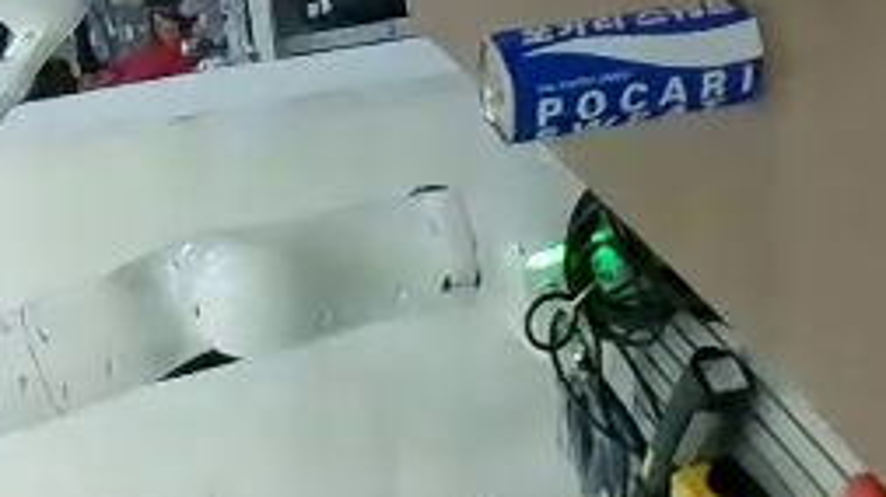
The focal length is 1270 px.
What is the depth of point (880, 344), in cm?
49.0
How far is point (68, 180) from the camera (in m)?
2.03
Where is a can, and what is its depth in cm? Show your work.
Location: (653, 64)
Endpoints: (614, 17), (630, 125)
Span in pixels = √((630 − 614)² + (125 − 17)²) = 109 px
Physical span ≈ 4.9 cm
Depth = focal length × physical span ÷ span in pixels = 1270 × 4.9 ÷ 109 = 57.1 cm
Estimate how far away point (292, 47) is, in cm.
333.9
